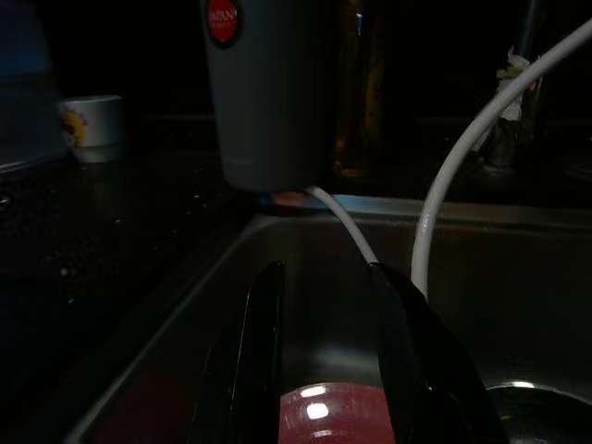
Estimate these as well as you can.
Of pixel [213, 242] and pixel [123, 252], which lies nearer to the camera?
Pixel [123, 252].
Camera distance of pixel [572, 42] (centimetres)?
26.0 centimetres.
In the actual world, the bowl seen at [324, 417] is how far from pixel [536, 120] (centimetres)?
34.4 centimetres.
If I'm looking through this camera, how far away is pixel [536, 120] (centimetres)?
36.2 centimetres.
Who is nearer to the camera, pixel [248, 370] or the bowl seen at [324, 417]?
Pixel [248, 370].
Measure how much further back pixel [86, 137] is relative to pixel [284, 150]. Use centimetres.
12.4 centimetres.
